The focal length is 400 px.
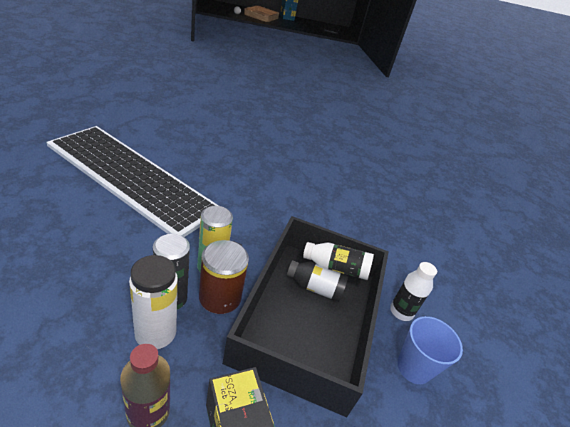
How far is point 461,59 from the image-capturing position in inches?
87.32

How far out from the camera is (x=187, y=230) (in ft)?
2.592

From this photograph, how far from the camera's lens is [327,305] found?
726mm

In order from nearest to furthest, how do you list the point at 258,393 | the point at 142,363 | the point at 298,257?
the point at 142,363 < the point at 258,393 < the point at 298,257

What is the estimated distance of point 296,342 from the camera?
0.656 metres

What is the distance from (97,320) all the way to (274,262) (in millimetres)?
305

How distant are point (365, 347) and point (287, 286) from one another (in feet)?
0.660

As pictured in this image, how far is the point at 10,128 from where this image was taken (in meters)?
0.959

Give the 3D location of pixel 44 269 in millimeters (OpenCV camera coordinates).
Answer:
(-409, 95, 676)

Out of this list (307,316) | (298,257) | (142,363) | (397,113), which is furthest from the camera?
(397,113)

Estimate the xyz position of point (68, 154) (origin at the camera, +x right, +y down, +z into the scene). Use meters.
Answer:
(-0.491, -0.133, 0.902)

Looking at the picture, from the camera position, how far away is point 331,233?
0.772m

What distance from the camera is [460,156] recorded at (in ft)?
4.261

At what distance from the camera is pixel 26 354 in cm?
56.4

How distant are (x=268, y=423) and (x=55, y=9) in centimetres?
182.9

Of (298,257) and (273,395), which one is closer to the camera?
(273,395)

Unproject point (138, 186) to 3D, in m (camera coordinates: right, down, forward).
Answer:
(-0.318, -0.060, 0.864)

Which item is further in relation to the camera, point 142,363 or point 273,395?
point 273,395

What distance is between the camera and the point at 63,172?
0.873 m

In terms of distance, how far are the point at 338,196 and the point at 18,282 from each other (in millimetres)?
686

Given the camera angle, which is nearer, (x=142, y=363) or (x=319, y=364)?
(x=142, y=363)

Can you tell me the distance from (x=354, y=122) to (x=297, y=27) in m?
0.972

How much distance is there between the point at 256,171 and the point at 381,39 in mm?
1156
